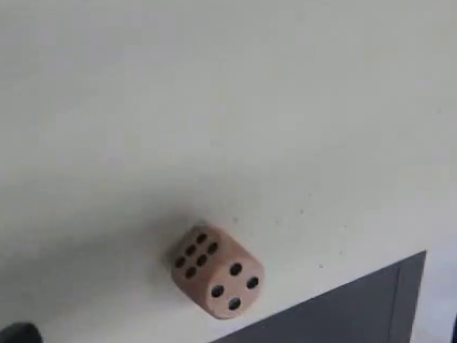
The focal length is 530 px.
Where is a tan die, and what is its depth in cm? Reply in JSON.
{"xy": [216, 270], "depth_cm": 20.3}
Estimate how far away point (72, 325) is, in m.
0.217
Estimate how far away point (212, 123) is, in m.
0.213
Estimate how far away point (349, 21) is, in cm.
22.6
